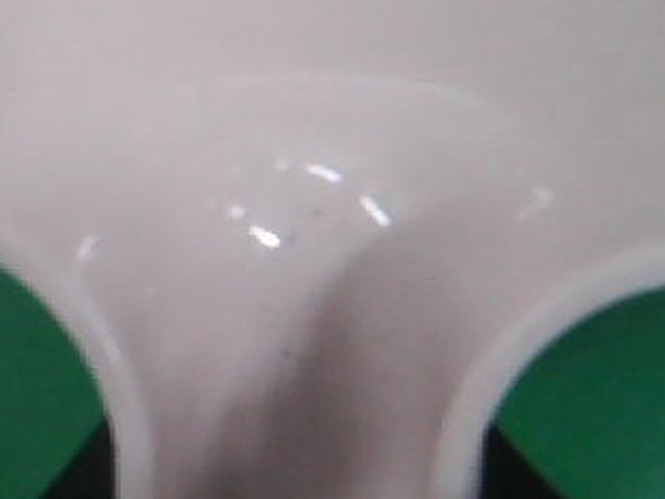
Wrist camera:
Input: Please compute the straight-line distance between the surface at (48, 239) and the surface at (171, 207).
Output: 1.9 cm
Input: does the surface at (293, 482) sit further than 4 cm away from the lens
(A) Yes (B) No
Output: (A) Yes
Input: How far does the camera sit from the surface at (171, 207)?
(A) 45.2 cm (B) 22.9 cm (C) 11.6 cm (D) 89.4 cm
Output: (C) 11.6 cm
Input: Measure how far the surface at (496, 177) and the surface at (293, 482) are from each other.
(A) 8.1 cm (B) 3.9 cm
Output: (B) 3.9 cm
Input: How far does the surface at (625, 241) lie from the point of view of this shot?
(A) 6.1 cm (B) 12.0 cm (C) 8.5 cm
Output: (B) 12.0 cm
